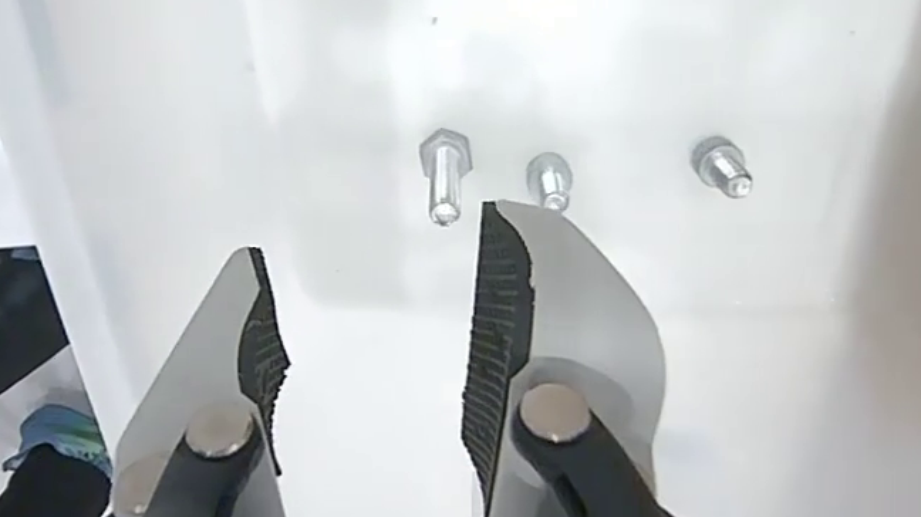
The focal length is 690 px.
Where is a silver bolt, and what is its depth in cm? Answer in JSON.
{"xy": [446, 151], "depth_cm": 19.3}
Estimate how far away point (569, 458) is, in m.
0.083
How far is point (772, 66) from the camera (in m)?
0.177
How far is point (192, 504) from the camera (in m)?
0.078
